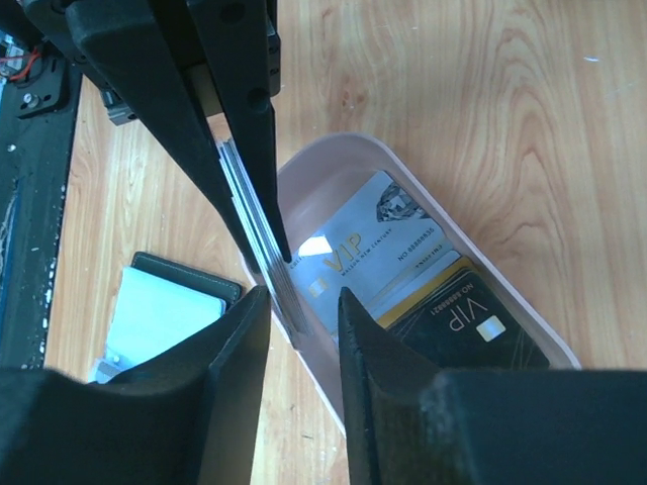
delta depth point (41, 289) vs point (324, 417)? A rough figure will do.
12 cm.

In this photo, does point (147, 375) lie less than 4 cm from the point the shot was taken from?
Nope.

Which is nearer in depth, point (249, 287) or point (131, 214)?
Point (249, 287).

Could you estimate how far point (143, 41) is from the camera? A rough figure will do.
12 cm.

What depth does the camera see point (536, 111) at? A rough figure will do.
24 cm.

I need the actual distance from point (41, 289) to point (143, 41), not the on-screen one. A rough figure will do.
34 cm.

